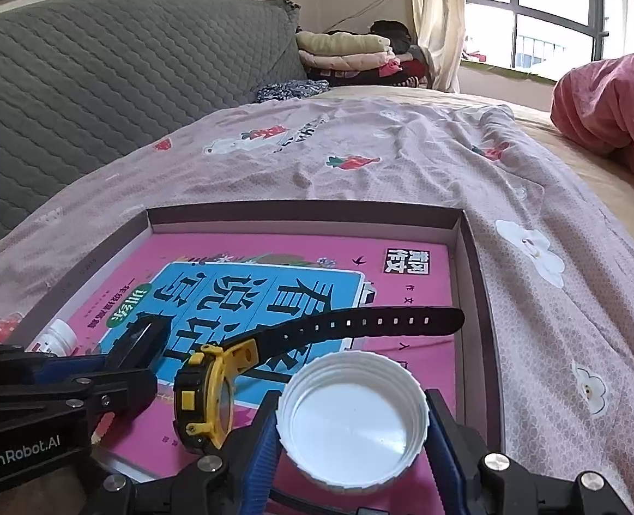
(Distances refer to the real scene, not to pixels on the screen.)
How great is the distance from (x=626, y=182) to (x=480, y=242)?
561mm

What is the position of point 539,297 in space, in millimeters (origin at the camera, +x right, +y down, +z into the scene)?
(142, 21, 180)

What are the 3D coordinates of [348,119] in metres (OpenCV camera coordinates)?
(0.057, -0.286, 0.645)

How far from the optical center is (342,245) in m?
0.260

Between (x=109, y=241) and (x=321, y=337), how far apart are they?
0.778ft

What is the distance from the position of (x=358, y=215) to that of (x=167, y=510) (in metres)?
0.235

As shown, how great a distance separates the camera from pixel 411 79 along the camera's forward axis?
5.517ft

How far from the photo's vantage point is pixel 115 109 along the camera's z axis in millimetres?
720

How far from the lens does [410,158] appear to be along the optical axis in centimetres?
44.7

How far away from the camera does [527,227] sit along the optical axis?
29.1 centimetres

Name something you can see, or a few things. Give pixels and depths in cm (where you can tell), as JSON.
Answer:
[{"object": "grey quilted headboard", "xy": [86, 73]}, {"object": "white plastic jar lid", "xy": [353, 422], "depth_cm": 10.1}]

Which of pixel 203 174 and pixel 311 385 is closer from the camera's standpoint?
pixel 311 385

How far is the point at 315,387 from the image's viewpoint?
0.366 ft

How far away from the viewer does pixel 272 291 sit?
21.8 centimetres

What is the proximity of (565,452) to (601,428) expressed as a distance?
3.7 centimetres

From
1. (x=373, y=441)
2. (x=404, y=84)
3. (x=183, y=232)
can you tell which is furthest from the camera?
(x=404, y=84)

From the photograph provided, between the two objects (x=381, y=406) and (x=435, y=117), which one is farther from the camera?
(x=435, y=117)

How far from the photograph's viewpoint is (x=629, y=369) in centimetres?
13.0
